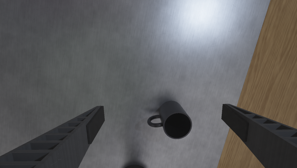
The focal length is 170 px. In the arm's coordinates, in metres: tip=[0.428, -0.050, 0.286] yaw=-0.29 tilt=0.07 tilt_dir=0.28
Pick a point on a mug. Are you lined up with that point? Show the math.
Mug: pixel (174, 122)
Spot straight below the gripper: (147, 70)
Offset right in the image: about 0.078 m
Offset up in the image: about -0.155 m
Image right, in the arm's axes = (cos(yaw), sin(yaw)) = (cos(-0.29), sin(-0.29)) = (0.958, -0.286)
Image up, in the arm's axes = (-sin(yaw), cos(yaw)) = (0.286, 0.958)
Move = offset right * image right + offset up * image up = 0.078 * (0.958, -0.286) + (-0.155) * (0.286, 0.958) = (0.030, -0.171) m
Target = tip + move = (0.428, -0.050) + (0.030, -0.171) = (0.458, -0.221) m
Length of the move = sqrt(0.030^2 + (-0.171)^2) = 0.174 m
Lined up (within 0.02 m)? 0.174 >= 0.02, so no
